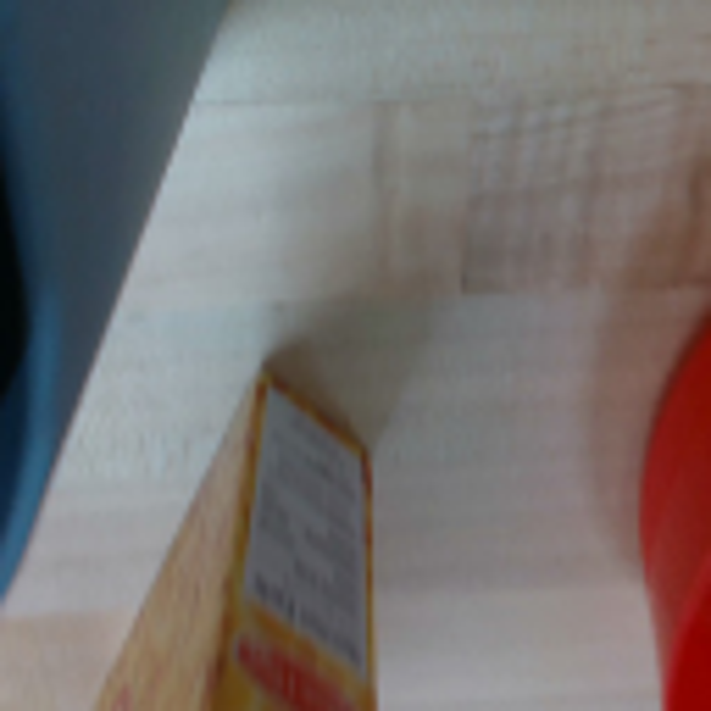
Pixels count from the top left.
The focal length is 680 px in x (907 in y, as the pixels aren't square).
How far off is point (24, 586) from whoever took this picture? 18.8 centimeters.
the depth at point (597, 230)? 15.0 centimeters.
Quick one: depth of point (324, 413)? 16.7 centimeters.
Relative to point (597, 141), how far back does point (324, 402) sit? 2.3 centimeters.
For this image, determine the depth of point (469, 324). 15.9 centimeters.
